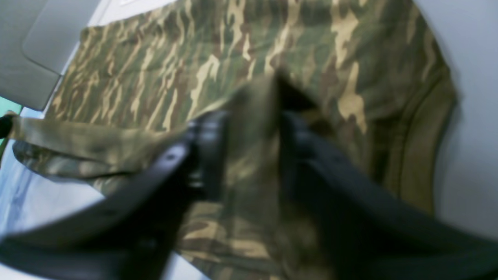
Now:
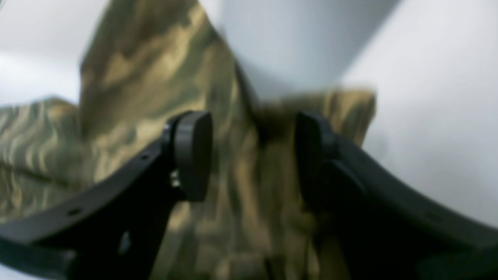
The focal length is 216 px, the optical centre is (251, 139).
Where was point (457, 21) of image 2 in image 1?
out of view
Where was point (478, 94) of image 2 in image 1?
out of view
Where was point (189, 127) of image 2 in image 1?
moved
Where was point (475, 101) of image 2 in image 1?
out of view
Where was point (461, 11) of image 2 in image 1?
out of view
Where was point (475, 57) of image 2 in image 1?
out of view
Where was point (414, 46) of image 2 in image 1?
out of view
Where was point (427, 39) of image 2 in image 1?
out of view
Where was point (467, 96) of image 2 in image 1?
out of view
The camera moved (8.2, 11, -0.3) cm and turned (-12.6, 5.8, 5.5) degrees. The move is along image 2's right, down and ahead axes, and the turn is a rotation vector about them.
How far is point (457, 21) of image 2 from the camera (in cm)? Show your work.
Match in image 1: out of view, so can't triangulate
Depth by eye: about 11.5 cm
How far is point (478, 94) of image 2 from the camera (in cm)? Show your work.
Match in image 1: out of view, so can't triangulate
Depth by eye: about 11.0 cm
